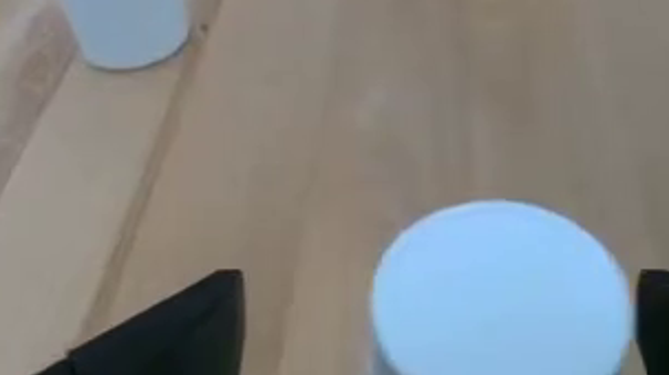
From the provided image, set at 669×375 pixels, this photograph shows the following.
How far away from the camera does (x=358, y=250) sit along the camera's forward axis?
188 millimetres

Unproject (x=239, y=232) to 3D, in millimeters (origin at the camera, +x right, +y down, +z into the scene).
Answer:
(-25, 12, 196)

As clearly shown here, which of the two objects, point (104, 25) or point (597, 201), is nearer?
point (597, 201)

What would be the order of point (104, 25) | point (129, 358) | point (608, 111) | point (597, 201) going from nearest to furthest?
point (129, 358)
point (597, 201)
point (608, 111)
point (104, 25)

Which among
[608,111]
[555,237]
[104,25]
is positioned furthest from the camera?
[104,25]

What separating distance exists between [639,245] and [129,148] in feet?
0.490

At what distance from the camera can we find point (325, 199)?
0.658 ft

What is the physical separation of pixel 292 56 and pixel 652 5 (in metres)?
0.127

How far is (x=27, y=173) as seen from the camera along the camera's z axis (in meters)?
0.219

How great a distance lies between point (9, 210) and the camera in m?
0.209

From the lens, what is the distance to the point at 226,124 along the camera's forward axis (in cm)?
22.5

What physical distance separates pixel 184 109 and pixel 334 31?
0.060 metres

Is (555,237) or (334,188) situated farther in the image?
(334,188)

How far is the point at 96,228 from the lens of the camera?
0.661 ft

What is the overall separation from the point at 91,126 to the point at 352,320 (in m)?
0.111

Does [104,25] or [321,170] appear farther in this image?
[104,25]

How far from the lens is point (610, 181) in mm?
194

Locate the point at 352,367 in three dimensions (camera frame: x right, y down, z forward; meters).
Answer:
(0.004, 0.041, 0.166)

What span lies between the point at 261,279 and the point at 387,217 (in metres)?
0.037

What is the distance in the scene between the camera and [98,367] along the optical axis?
74 millimetres

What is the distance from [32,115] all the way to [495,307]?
191 mm

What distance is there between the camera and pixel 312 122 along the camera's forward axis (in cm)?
22.1

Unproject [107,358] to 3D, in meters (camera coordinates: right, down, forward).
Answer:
(-0.024, 0.018, 0.076)
